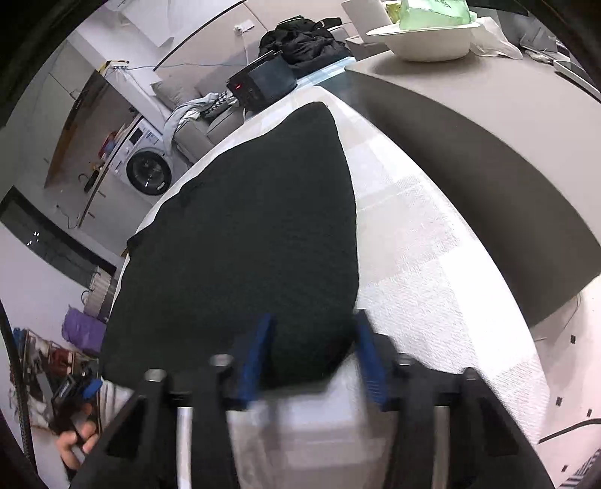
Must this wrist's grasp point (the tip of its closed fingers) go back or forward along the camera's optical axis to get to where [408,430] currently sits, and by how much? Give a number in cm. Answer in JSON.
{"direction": "back", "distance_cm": 8.5}

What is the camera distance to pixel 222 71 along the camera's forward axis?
65.67 inches

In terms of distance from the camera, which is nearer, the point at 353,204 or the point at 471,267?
the point at 471,267

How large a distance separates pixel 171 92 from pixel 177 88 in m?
0.114

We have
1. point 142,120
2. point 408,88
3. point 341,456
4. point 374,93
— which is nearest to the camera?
point 341,456

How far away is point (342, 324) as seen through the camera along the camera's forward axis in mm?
136

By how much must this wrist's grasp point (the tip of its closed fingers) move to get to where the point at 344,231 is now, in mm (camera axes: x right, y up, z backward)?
(26, 57, -42)

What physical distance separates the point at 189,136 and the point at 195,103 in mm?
284

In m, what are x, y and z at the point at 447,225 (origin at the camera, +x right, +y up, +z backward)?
(0.096, 0.023, -0.137)

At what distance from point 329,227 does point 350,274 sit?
1.75 inches

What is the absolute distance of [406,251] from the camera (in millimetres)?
145

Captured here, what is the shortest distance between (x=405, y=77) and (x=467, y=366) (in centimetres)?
25.2

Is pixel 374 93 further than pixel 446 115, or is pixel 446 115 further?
pixel 374 93

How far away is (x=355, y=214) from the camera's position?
0.586 feet

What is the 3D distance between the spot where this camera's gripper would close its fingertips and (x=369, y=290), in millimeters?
45

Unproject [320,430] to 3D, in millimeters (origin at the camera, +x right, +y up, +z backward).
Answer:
(8, -102, -110)

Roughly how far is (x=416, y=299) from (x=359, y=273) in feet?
0.142

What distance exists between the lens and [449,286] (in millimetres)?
120

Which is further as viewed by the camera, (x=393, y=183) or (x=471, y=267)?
(x=393, y=183)

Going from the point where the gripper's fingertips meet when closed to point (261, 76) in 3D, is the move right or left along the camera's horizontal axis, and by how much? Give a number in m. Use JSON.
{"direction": "left", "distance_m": 0.198}

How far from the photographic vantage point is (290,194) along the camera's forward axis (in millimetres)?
215

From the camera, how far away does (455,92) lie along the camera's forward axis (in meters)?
0.124

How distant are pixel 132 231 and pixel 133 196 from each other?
22.05 inches

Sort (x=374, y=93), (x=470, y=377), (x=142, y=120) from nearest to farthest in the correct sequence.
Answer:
1. (x=470, y=377)
2. (x=374, y=93)
3. (x=142, y=120)

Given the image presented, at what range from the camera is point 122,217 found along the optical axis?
2.082 meters

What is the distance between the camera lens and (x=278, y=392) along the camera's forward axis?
13.5 cm

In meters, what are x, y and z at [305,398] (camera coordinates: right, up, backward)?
(-0.002, -0.086, -0.125)
